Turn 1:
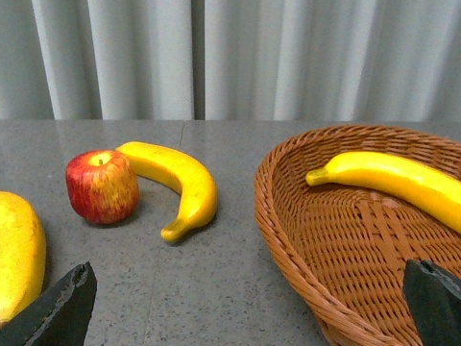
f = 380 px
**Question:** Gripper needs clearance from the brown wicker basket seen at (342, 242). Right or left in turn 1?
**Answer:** left

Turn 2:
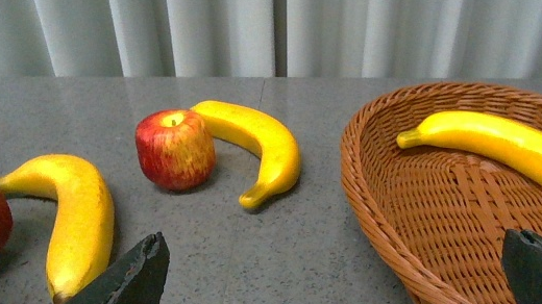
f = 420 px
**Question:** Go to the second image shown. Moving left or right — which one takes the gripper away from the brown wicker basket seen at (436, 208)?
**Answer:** left

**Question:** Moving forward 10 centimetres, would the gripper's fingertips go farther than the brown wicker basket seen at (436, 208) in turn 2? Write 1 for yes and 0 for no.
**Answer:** 0

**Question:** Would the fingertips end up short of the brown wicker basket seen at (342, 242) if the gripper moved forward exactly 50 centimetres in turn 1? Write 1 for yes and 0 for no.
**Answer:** 0

